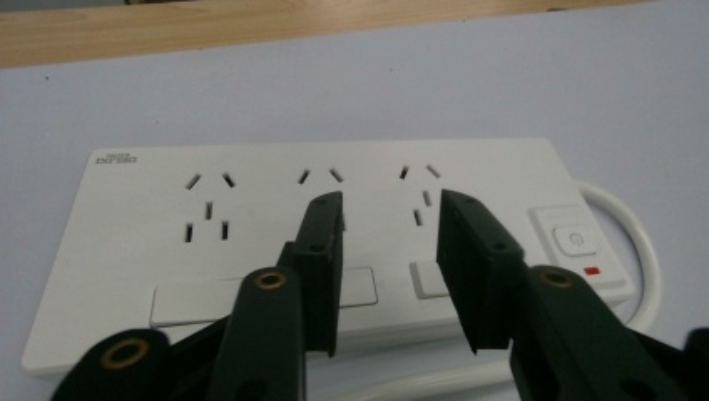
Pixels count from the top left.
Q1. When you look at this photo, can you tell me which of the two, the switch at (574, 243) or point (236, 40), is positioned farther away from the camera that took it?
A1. Point (236, 40).

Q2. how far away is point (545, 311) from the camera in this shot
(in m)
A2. About 0.062 metres.

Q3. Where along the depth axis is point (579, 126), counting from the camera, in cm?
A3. About 23.5 centimetres.

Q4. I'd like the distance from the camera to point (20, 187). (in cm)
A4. About 16.1 centimetres.

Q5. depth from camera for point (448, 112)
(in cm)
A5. About 22.5 centimetres.

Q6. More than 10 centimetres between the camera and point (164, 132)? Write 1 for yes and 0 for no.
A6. 1

